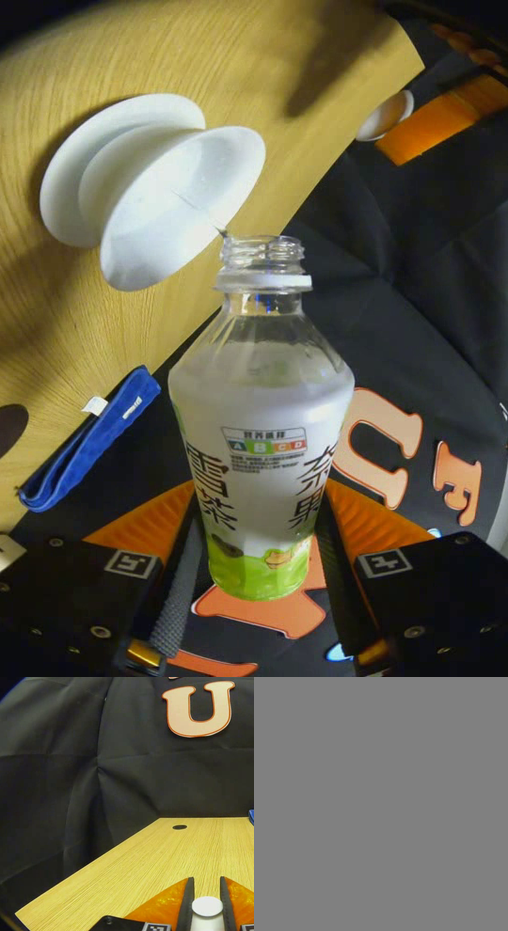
- Is the distance from the camera to the spot at (115, 793) greater than the distance to the table at (205, 849)? Yes or no?
- yes
- How far is the spot at (155, 714) from where the picture was taken?
- 63.3 cm
- please estimate depth for the white teacup lid at (207, 920)
- 7.2 cm
- Work out whether the spot at (214, 846) or the spot at (82, 741) is the more distant one.
- the spot at (82, 741)
